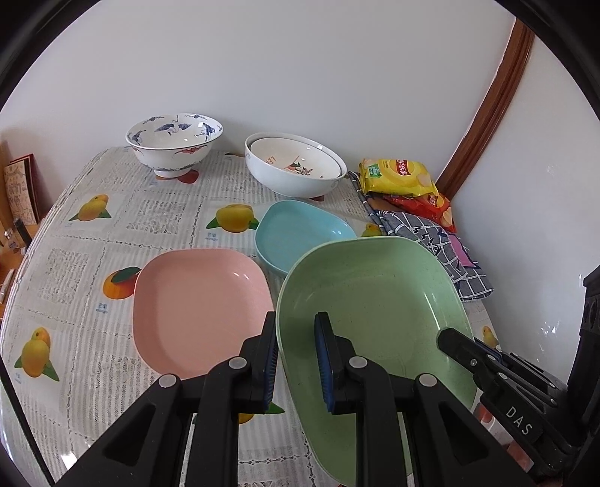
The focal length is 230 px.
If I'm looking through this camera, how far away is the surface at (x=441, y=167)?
600 millimetres

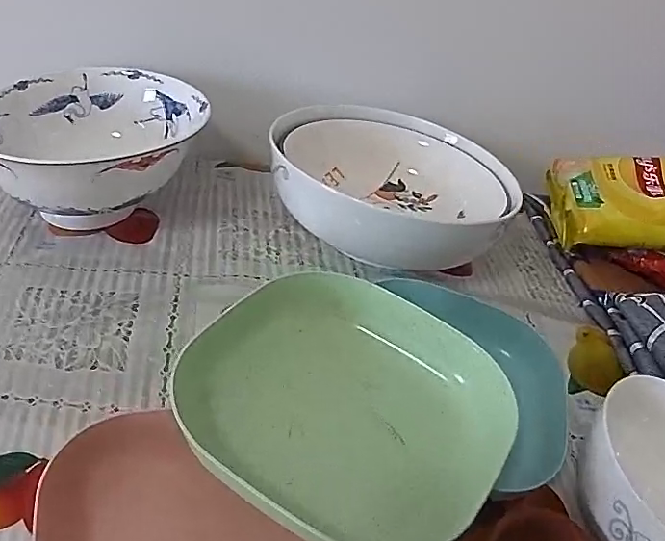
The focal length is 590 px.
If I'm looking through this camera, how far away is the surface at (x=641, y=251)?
515 millimetres

